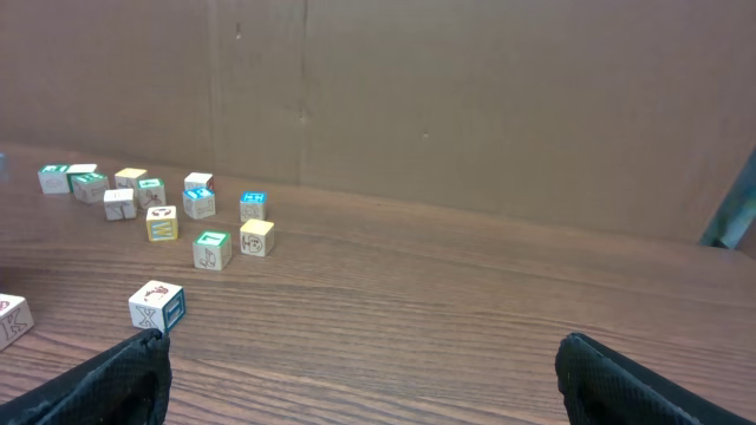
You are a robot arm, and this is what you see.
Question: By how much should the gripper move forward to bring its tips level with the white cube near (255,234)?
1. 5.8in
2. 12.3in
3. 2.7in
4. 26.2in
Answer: 2

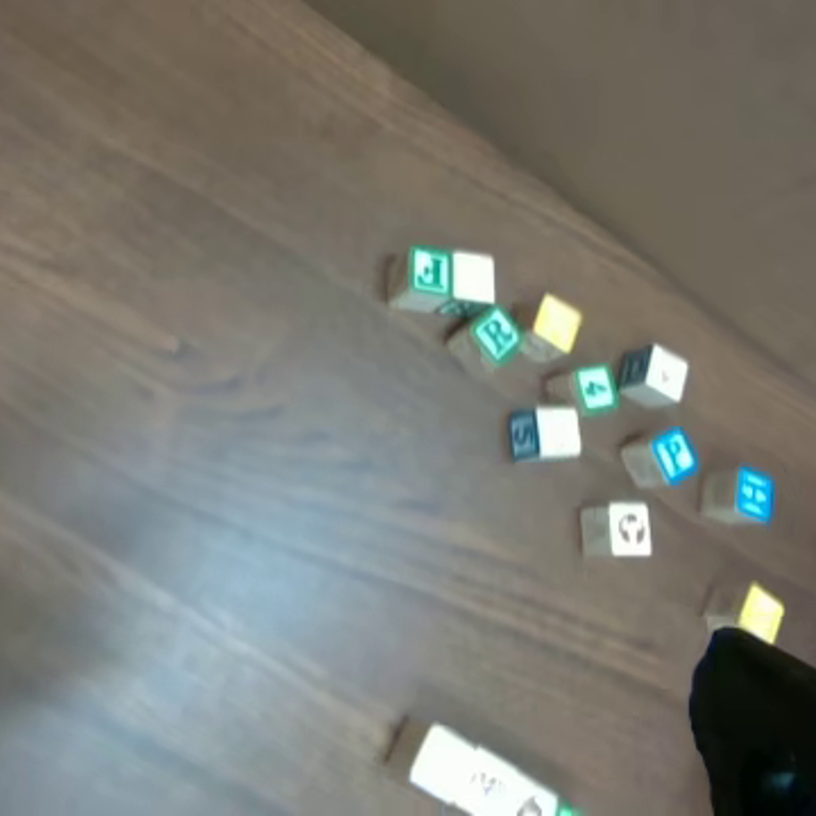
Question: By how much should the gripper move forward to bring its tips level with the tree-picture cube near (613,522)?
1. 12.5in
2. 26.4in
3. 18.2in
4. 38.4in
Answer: 1

